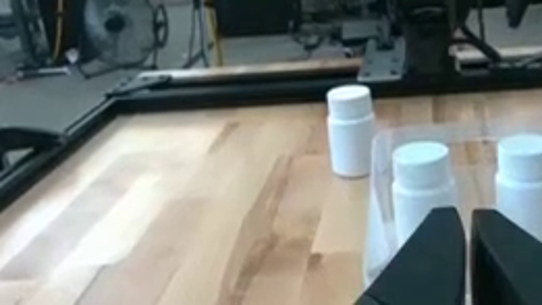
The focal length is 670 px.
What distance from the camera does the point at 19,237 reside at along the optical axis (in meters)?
0.569

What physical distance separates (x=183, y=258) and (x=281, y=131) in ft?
0.730

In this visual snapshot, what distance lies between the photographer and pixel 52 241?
553mm

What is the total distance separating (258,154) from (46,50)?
11.331 feet

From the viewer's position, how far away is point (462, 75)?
2.384ft

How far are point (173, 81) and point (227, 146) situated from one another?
0.204m

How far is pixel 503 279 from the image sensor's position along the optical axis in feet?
0.254

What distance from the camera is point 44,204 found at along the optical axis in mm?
618

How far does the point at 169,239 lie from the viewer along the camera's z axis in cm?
52.7

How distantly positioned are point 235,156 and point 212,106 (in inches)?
5.83

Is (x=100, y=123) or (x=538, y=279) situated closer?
(x=538, y=279)

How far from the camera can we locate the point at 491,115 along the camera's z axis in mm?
649

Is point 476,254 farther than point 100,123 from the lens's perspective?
No

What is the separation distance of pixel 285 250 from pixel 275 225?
0.120 feet

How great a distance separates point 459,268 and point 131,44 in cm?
374.6

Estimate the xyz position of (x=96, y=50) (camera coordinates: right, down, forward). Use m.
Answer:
(-0.892, -0.541, 3.757)

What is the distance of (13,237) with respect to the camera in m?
0.571

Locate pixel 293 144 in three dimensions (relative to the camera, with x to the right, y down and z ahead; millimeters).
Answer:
(24, -8, 654)

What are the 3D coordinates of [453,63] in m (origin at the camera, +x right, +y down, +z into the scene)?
(0.207, -0.101, 0.738)

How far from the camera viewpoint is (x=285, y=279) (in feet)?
1.480
